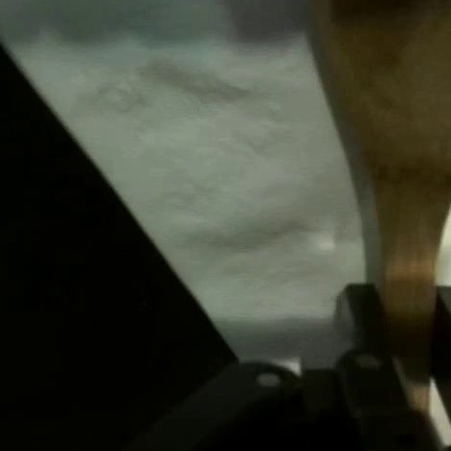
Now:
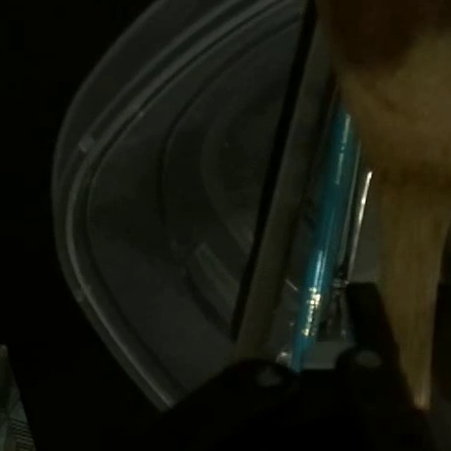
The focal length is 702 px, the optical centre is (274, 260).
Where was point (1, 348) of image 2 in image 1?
out of view
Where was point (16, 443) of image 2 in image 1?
out of view
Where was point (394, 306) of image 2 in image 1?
on the gripper
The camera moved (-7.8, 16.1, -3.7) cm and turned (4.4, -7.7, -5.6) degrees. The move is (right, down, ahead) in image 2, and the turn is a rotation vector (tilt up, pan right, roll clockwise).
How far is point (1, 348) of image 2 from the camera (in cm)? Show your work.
Match in image 1: out of view, so can't triangulate
Depth ≈ 32.3 cm
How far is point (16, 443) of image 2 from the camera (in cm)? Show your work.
Match in image 1: out of view, so can't triangulate
Depth ≈ 32.9 cm
